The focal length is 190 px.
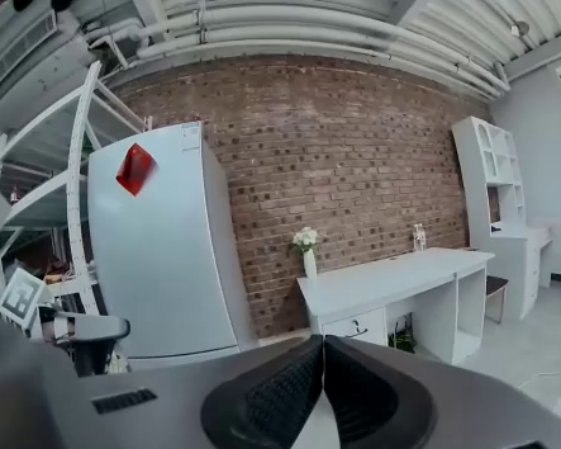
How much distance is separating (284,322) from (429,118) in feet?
7.568

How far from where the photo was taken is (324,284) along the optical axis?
3.392ft

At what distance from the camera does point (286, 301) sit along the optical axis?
1286 mm

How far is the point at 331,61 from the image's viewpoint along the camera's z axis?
1395 millimetres

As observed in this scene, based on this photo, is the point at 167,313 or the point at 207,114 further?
the point at 207,114

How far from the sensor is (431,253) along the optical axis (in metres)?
1.184

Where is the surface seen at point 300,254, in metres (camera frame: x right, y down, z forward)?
(0.136, 0.204, 1.304)

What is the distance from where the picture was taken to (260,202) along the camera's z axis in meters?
1.304

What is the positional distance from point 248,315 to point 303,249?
0.528m

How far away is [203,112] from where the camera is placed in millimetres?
1309

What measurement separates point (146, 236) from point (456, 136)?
8.170ft

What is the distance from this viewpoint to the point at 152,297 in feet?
2.119

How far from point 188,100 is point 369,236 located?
1.708m

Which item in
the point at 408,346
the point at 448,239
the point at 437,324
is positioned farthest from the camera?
the point at 448,239

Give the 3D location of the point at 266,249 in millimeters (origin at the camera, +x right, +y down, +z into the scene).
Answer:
(-95, 164, 1293)

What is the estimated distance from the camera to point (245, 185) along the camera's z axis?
1303mm

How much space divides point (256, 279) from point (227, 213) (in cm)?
48.0

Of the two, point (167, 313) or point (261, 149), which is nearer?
point (167, 313)

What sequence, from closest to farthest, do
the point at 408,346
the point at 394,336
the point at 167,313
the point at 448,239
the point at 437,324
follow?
the point at 167,313 → the point at 437,324 → the point at 408,346 → the point at 394,336 → the point at 448,239

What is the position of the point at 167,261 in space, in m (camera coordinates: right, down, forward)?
(-0.405, 0.125, 0.656)

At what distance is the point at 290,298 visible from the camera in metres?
1.288

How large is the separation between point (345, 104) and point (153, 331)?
1849mm

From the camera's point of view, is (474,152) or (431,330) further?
(474,152)
